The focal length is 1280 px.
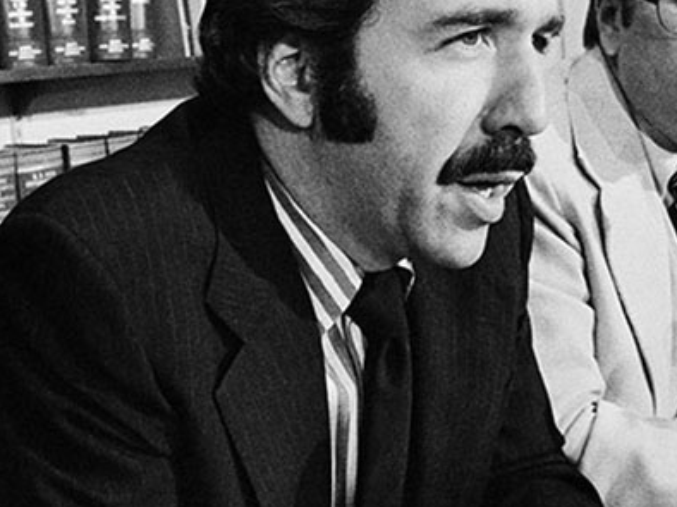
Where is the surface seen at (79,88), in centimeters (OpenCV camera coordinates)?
(-58, -37, 290)

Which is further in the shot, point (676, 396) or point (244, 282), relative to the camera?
point (676, 396)

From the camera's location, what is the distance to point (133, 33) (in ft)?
8.54

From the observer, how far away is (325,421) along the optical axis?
112cm

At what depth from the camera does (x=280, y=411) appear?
1085 mm

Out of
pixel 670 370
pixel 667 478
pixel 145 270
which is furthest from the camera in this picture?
pixel 670 370

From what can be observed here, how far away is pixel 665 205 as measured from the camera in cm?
167

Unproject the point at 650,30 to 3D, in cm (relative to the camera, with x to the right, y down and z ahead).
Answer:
(40, -29, 165)

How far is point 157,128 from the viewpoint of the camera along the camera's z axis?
121 centimetres

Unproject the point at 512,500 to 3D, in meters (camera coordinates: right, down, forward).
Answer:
(0.17, 0.24, 1.24)

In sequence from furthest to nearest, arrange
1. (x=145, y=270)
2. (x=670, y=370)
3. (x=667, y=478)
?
(x=670, y=370), (x=667, y=478), (x=145, y=270)

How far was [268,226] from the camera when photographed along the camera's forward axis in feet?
3.75

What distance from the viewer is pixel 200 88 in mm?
1280

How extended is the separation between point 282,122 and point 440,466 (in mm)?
359

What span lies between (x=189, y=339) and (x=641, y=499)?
1.65 feet

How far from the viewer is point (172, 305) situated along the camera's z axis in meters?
1.05

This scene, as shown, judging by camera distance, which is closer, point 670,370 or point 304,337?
point 304,337

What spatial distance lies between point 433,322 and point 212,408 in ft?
0.94

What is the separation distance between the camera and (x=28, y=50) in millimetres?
2452

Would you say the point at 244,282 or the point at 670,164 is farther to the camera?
the point at 670,164

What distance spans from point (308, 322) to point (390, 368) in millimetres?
124

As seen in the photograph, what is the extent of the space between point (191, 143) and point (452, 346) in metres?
0.32

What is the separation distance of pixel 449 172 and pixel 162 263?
0.88 ft
